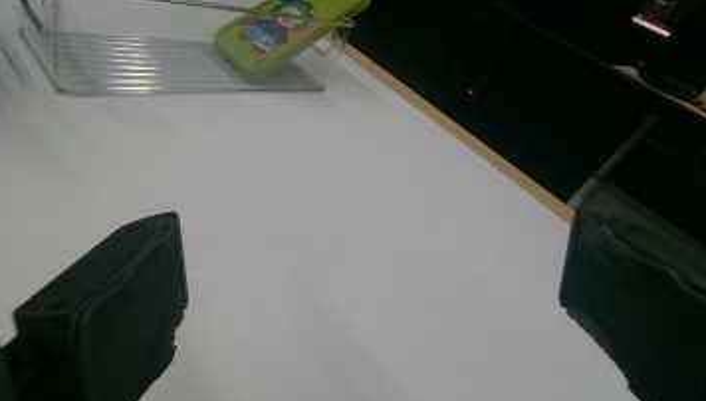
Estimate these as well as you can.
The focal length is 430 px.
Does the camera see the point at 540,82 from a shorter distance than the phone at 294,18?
No.

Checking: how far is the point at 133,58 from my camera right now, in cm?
The point at 133,58 sits about 31 cm away.

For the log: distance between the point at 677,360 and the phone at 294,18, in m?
Just about 0.37 m.

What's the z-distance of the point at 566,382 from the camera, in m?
The point at 566,382 sits about 0.26 m away.

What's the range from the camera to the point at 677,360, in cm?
It's 7 cm away.

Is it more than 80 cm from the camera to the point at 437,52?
Yes.

